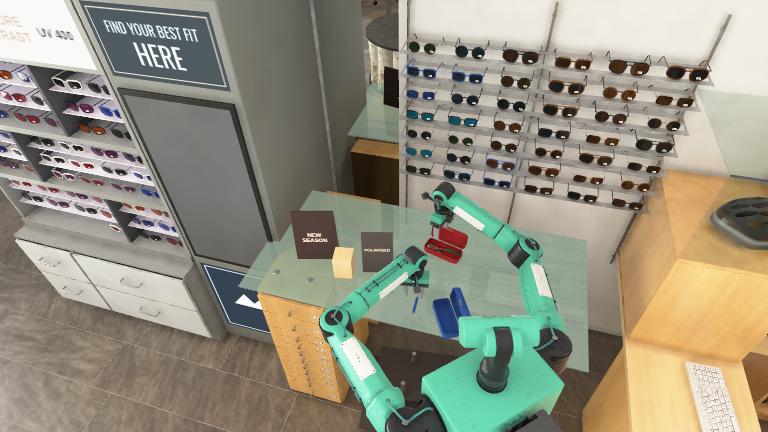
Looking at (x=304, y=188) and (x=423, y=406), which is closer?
(x=423, y=406)

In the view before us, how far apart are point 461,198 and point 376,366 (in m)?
0.706

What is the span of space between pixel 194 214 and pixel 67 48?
811 mm

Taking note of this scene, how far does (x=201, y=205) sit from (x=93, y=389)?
1.500 m

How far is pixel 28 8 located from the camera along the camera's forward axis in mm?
1620

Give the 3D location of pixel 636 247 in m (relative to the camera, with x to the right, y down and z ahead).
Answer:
(1.172, 0.146, 2.135)

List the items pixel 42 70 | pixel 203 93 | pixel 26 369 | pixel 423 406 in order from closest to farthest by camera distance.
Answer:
1. pixel 423 406
2. pixel 203 93
3. pixel 42 70
4. pixel 26 369

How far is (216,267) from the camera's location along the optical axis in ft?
8.006

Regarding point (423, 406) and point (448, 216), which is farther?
point (448, 216)

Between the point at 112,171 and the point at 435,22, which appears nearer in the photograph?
the point at 435,22

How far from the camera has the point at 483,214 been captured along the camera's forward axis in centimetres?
169.5

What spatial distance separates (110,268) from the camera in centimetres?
255.1

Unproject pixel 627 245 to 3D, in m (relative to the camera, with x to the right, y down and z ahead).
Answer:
(1.206, 0.146, 2.278)

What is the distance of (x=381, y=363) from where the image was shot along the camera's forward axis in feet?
8.610

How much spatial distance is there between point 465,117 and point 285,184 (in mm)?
885

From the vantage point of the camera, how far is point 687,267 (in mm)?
1666

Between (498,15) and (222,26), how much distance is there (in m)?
1.036

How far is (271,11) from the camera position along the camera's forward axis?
1700 mm

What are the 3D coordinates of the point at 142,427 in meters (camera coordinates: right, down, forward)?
(-1.325, 1.160, 2.523)

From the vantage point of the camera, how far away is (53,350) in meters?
2.883

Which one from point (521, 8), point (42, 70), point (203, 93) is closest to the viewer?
point (203, 93)

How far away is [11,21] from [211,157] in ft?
2.756

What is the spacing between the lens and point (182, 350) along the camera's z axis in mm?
2860
